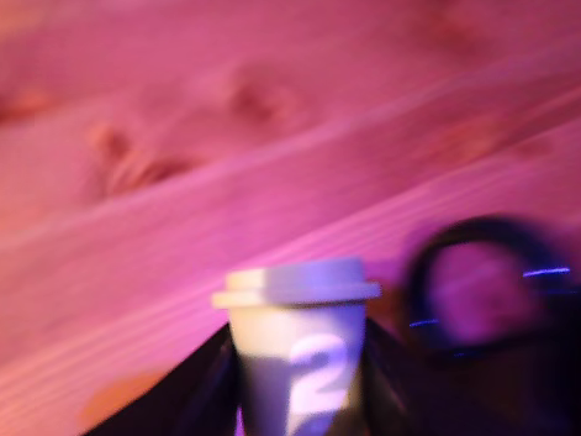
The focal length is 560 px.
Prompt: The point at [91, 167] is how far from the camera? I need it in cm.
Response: 23.3 centimetres.

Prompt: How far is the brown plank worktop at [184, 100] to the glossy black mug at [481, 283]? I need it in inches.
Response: 6.3 inches.

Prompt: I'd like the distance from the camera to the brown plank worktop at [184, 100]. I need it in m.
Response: 0.259 metres.

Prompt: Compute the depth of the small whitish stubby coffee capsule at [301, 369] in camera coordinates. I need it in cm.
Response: 10.5 centimetres.

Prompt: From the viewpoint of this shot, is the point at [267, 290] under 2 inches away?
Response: Nope.

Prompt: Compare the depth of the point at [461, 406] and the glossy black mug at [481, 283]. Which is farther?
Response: The glossy black mug at [481, 283].

